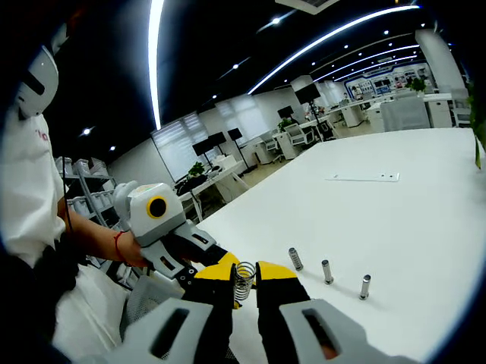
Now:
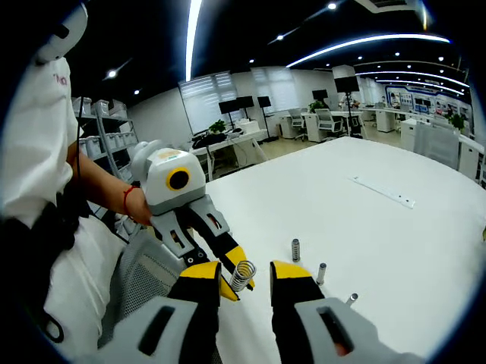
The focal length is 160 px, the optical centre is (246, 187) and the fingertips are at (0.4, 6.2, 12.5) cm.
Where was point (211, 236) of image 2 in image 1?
[200, 252]
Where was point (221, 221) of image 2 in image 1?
[207, 237]
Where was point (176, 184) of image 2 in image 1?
[156, 212]
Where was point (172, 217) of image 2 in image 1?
[160, 245]
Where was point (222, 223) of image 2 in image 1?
[208, 238]
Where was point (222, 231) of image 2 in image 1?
[210, 244]
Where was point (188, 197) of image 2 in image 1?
[171, 224]
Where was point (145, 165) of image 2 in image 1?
[126, 202]
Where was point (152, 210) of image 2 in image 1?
[140, 242]
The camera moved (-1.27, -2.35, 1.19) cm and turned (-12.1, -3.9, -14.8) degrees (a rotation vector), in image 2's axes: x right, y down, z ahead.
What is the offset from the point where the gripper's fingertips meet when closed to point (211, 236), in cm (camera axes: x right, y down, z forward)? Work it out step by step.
Match in image 1: (200, 252)
Lens distortion: too large to triangulate
Depth ≈ 17.7 cm
Right of the camera ≈ -4.0 cm
Down from the camera ≈ 5.6 cm
From the fingertips = (right, down, depth) − fingertips = (-4.0, 5.6, 17.7) − (0.4, 6.2, 12.5) = (-4.4, -0.6, 5.2) cm
Between the fingers? no
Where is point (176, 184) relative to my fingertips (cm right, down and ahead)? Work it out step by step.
Match in image 1: (156, 212)
Lens distortion: too large to triangulate
Depth ≈ 16.3 cm
Right of the camera ≈ -7.6 cm
Down from the camera ≈ -0.4 cm
From the fingertips = (right, down, depth) − fingertips = (-7.6, -0.4, 16.3) − (0.4, 6.2, 12.5) = (-8.0, -6.6, 3.8) cm
Between the fingers? no
